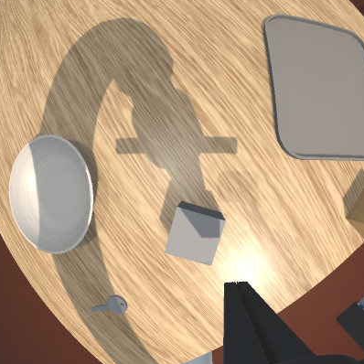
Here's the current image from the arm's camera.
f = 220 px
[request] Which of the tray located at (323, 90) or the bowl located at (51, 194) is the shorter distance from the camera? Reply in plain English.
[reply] Of the tray located at (323, 90) and the bowl located at (51, 194), the camera is closer to the tray.
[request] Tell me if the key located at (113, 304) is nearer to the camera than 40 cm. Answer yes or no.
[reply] Yes
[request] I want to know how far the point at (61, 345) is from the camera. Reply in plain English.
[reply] The depth of the point at (61, 345) is 119.7 cm.
